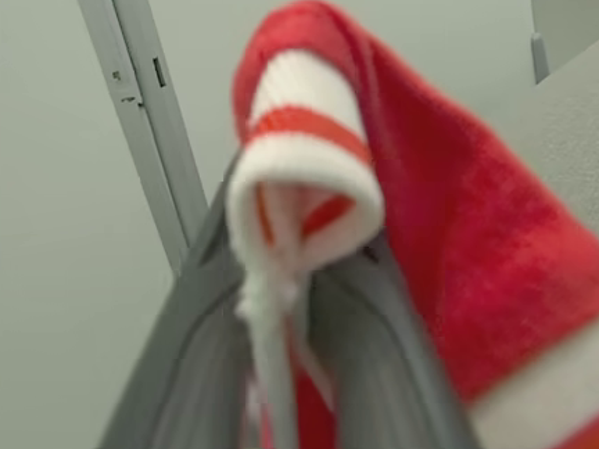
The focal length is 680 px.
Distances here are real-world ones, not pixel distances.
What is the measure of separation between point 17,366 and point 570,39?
205.6 centimetres

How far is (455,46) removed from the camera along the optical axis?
3.939ft

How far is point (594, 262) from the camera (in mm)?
75

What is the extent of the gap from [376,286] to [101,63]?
0.71 meters

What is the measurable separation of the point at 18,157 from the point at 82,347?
0.733ft

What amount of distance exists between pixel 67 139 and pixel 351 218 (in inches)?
27.04

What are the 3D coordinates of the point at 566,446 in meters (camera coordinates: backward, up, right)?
(-0.075, -0.023, 0.027)

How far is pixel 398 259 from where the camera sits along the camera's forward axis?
0.08 meters

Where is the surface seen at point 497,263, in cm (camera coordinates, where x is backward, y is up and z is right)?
(-7.6, -0.4, 2.1)

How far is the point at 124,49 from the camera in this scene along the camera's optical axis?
73.7 centimetres

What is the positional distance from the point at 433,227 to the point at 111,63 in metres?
0.71

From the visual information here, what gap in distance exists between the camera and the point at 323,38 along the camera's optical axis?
77 millimetres

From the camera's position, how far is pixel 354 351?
7.2 cm

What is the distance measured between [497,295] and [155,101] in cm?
74.2

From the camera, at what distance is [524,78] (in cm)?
139.6

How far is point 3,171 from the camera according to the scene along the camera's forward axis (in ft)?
2.17

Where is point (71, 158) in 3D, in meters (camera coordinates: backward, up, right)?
(-0.712, 0.070, -0.242)

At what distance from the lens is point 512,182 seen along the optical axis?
77 mm
